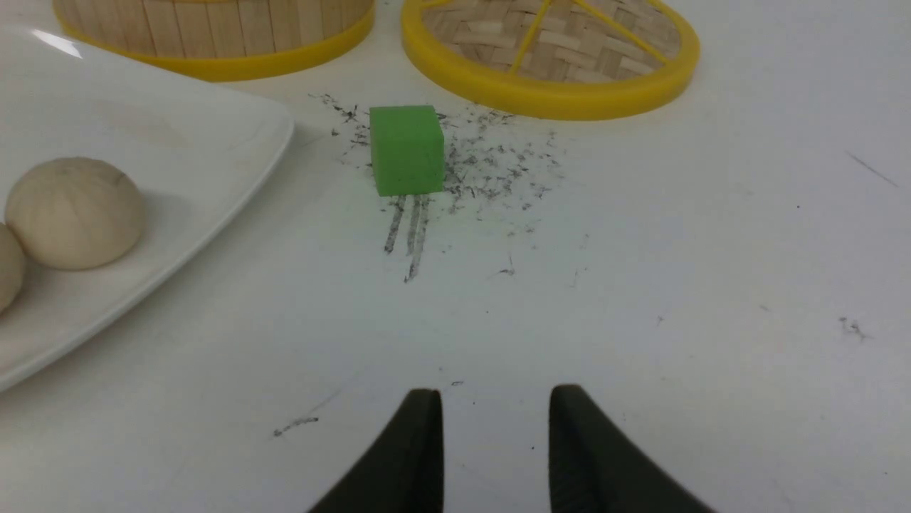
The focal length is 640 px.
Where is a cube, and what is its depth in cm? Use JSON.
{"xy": [406, 132], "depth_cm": 33.0}
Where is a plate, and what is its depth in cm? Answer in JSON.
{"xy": [194, 136], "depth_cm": 36.0}
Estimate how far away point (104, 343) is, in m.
0.262
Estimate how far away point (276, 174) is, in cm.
35.2
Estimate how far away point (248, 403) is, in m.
0.246
